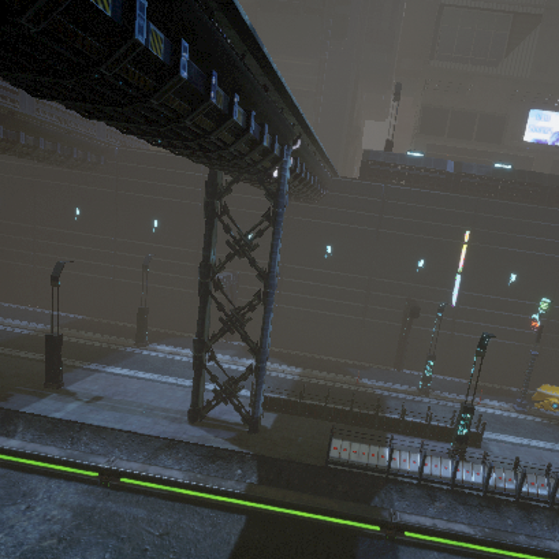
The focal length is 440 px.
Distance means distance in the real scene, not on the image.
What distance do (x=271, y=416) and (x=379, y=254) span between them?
1407 centimetres

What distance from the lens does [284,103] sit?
13.9 meters

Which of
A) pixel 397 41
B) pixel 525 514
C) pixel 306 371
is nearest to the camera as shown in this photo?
pixel 525 514

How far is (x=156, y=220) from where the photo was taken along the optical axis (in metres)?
31.9

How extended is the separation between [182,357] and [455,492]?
17.4m

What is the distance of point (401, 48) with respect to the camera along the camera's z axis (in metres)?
44.3

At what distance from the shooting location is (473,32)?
133ft

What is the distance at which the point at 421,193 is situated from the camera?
91.2ft

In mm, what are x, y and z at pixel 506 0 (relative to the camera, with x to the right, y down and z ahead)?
(20095, -24198, 39251)

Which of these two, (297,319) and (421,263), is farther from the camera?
(297,319)

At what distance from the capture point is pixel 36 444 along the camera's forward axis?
53.6 ft

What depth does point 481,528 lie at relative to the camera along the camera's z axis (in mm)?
13114

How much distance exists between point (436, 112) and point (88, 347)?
35.5 m

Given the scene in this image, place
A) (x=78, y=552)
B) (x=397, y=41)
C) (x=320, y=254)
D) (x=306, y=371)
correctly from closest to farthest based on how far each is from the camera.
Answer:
1. (x=78, y=552)
2. (x=306, y=371)
3. (x=320, y=254)
4. (x=397, y=41)

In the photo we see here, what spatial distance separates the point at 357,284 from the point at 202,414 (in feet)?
48.7

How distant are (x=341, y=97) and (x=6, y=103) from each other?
93.0ft

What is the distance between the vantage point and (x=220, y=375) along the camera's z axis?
24.3 metres

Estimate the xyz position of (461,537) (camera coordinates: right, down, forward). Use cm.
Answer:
(591, 842, 1276)

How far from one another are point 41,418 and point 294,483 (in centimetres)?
1028

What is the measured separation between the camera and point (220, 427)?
1814cm

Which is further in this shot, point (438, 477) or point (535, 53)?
point (535, 53)

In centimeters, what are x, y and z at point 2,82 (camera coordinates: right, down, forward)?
(-1252, -881, 2308)

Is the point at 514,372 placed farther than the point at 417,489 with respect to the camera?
Yes
